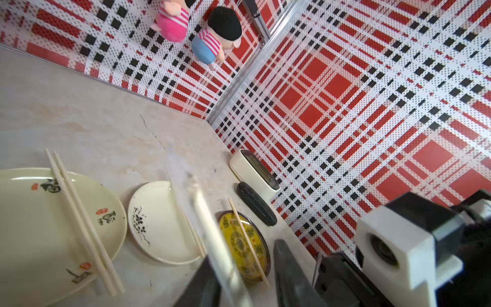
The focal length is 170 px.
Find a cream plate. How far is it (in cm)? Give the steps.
Pixel: (161, 231)
Edges: (141, 186), (175, 264)
Apparent size = √((175 − 141)² + (264 − 186)²) = 85 px
True size ≈ 13.0 cm
Depth = focal length × true size / apparent size = 170 × 13.0 / 85 = 26.0 cm
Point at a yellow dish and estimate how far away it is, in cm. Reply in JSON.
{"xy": [243, 256], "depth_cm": 35.5}
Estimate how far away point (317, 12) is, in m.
0.70
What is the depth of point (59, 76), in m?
0.36
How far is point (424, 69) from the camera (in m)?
0.55
